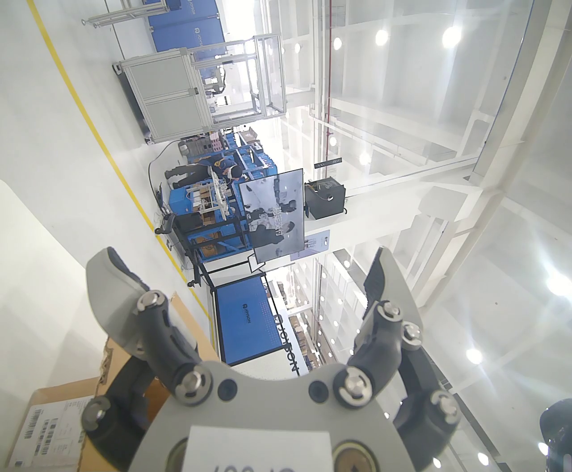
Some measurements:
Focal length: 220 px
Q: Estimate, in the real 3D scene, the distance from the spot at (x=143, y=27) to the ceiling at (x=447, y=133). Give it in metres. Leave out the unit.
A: 5.231
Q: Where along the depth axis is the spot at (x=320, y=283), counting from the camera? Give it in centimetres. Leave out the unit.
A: 734.1
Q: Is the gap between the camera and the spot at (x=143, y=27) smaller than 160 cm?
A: No.
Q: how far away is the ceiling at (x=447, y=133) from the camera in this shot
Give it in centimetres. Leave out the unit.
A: 331.8
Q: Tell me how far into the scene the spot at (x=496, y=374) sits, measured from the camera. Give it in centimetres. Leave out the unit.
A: 337.8
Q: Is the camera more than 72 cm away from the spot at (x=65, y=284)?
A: No.
